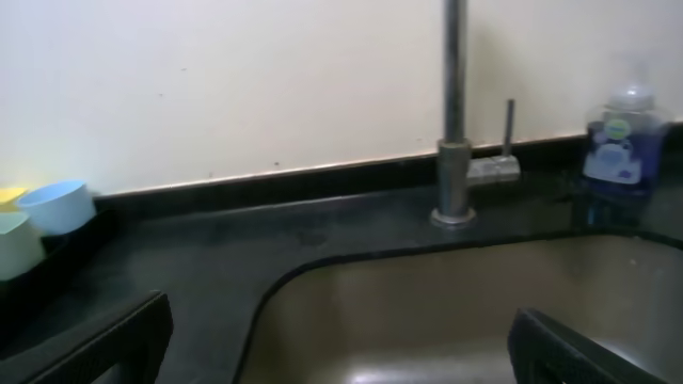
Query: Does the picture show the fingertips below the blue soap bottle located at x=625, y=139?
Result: Yep
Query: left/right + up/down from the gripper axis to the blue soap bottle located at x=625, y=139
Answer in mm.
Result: Right by 317 mm, down by 53 mm
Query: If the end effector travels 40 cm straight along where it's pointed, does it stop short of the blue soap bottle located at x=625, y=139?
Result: Nope
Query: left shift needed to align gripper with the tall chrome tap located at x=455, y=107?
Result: Nope
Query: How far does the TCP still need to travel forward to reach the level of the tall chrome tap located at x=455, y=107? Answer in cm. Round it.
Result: About 29 cm
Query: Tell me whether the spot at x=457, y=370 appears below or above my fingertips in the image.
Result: Below
